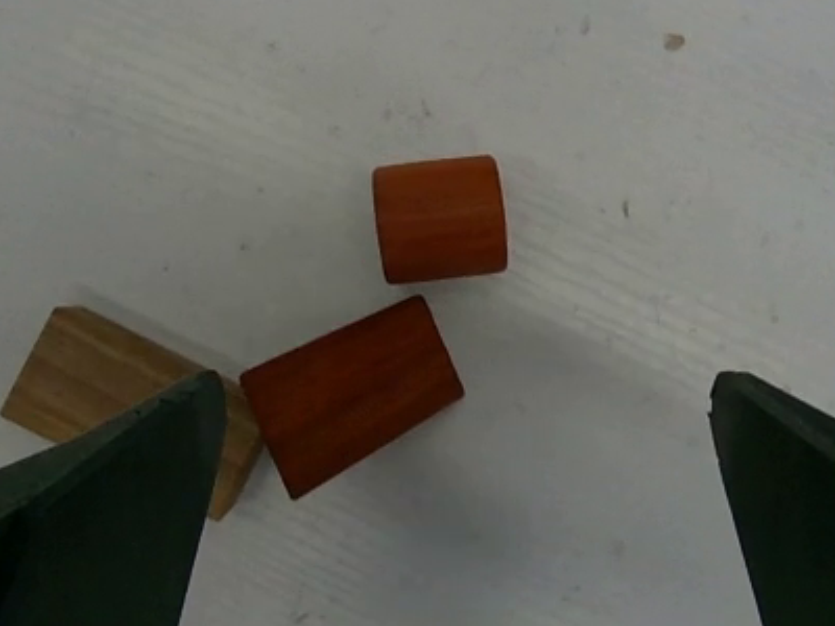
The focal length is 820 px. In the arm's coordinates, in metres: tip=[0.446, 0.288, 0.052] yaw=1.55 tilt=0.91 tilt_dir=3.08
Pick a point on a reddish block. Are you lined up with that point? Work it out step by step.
Reddish block: at (349, 397)
Where the gripper would land, going straight down: (463, 349)
Gap right in the image ≈ -0.027 m
Gap up in the image ≈ -0.010 m
Image right, in the arm's axes = (cos(yaw), sin(yaw)) = (cos(1.55), sin(1.55)) = (0.021, 1.000)
Image up, in the arm's axes = (-sin(yaw), cos(yaw)) = (-1.000, 0.021)
Move = gap right × image right + gap up × image up = -0.027 × (0.021, 1.000) + (-0.010) × (-1.000, 0.021) = (0.009, -0.027) m
Goal = tip + move = (0.446, 0.288) + (0.009, -0.027) = (0.455, 0.261) m
Length of the move = √(0.009² + (-0.027)²) = 0.028 m
Lined up (within 0.02 m)? 0.028 ≥ 0.02, so no
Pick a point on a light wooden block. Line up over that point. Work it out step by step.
Light wooden block: at (101, 380)
Where the gripper would land, going straight down: (463, 349)
Gap right in the image ≈ -0.084 m
Gap up in the image ≈ -0.006 m
Image right, in the arm's axes = (cos(yaw), sin(yaw)) = (cos(1.55), sin(1.55)) = (0.021, 1.000)
Image up, in the arm's axes = (-sin(yaw), cos(yaw)) = (-1.000, 0.021)
Move = gap right × image right + gap up × image up = -0.084 × (0.021, 1.000) + (-0.006) × (-1.000, 0.021) = (0.004, -0.084) m
Goal = tip + move = (0.446, 0.288) + (0.004, -0.084) = (0.450, 0.204) m
Length of the move = √(0.004² + (-0.084)²) = 0.084 m
Lined up before the move (within 0.02 m)? 0.084 ≥ 0.02, so no
